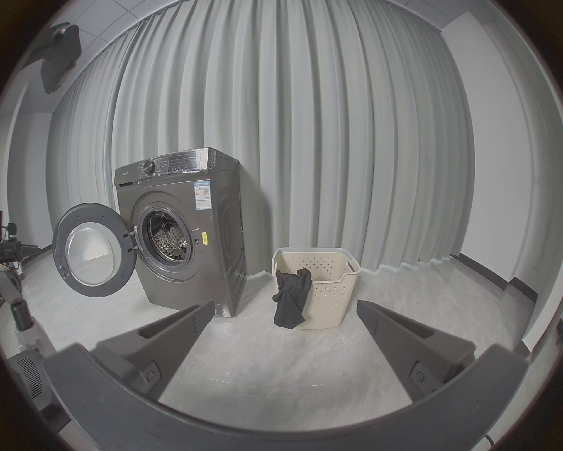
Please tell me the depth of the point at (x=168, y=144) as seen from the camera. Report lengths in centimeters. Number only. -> 87.5
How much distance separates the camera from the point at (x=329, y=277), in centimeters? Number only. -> 83.6
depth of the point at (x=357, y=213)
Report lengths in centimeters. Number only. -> 99.7
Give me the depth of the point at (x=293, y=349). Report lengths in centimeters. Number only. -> 57.1
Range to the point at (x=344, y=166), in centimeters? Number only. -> 90.3
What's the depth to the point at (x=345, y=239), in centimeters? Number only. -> 106.2
